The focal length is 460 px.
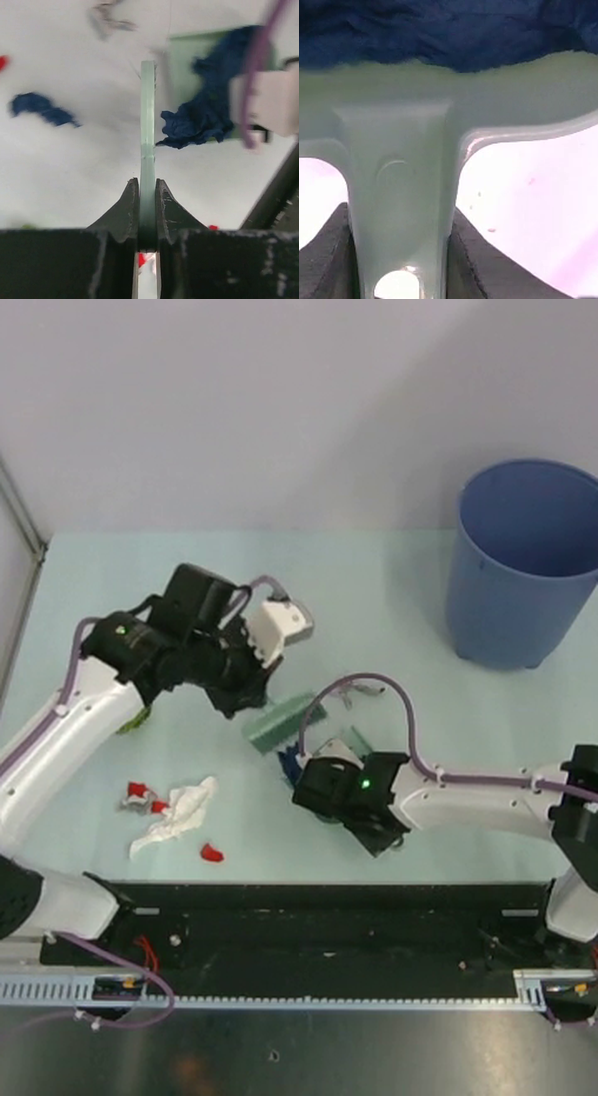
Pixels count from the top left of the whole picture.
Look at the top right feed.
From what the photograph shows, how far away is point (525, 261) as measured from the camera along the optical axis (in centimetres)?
23.3

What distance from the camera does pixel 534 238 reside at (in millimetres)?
225

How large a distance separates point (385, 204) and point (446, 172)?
0.65 inches

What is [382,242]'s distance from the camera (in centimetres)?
11.2

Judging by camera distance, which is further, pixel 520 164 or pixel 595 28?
pixel 520 164

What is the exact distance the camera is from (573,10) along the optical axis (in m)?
0.115

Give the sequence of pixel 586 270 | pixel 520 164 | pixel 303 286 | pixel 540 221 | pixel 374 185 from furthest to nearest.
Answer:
pixel 586 270, pixel 540 221, pixel 520 164, pixel 374 185, pixel 303 286

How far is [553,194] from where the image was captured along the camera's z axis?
0.695ft

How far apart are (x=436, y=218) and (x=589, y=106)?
4.5 cm

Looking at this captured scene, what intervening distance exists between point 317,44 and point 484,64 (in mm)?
41

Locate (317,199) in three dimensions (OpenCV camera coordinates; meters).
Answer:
(-0.048, 0.018, 0.166)

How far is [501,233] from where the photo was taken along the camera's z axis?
0.702 ft

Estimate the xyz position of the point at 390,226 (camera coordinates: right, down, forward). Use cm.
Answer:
(-1.4, 1.9, 11.1)

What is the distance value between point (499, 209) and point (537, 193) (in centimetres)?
1.8

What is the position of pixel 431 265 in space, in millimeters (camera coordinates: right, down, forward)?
(-5, 30, 118)

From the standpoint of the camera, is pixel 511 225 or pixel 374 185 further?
pixel 511 225

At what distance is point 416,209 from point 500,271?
1.14 inches

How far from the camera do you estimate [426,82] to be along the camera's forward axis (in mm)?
113

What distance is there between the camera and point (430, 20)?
0.358 ft

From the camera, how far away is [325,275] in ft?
0.281

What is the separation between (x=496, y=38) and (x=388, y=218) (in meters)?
0.051

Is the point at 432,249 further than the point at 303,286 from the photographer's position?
Yes

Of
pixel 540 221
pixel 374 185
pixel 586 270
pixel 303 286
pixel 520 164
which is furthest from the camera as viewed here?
pixel 586 270
